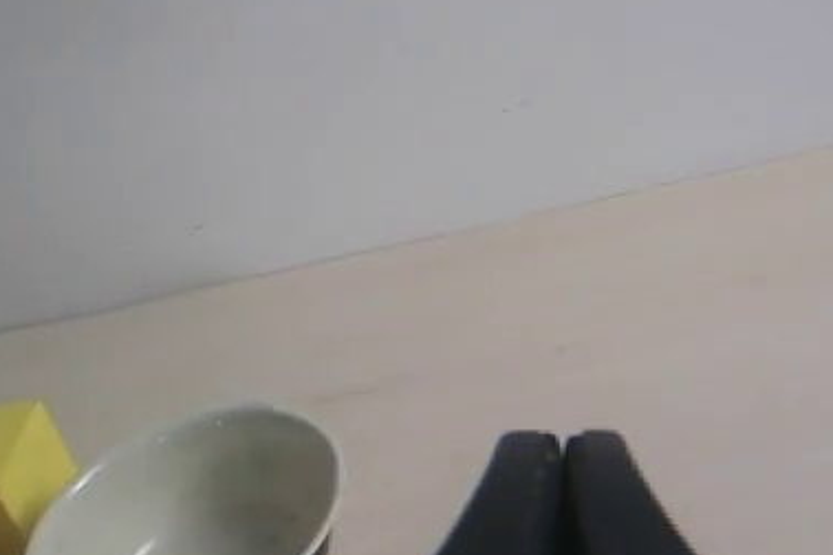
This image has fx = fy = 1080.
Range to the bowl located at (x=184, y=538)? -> 19.0 in
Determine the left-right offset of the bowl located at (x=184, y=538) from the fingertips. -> 6.3 in to the left
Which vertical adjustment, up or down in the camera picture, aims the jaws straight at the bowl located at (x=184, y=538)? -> down
